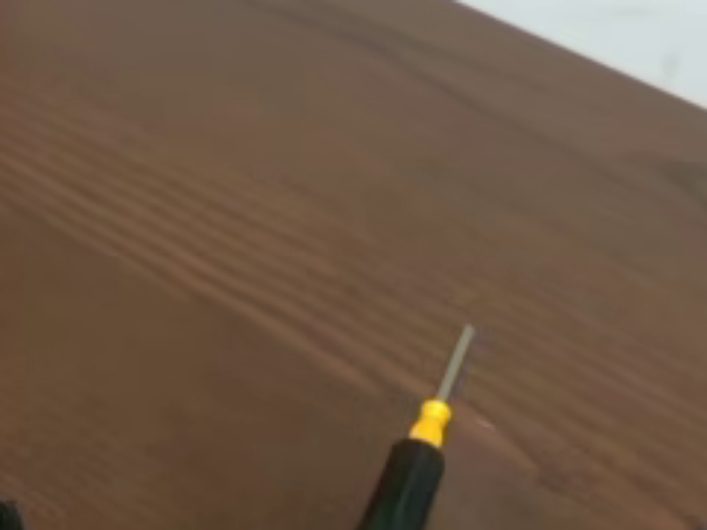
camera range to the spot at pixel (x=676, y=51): 56.5cm.
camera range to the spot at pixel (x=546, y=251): 42.8cm.
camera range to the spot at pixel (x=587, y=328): 39.2cm.
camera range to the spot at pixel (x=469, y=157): 48.0cm.
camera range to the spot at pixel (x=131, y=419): 31.6cm.
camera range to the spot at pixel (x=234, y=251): 38.9cm.
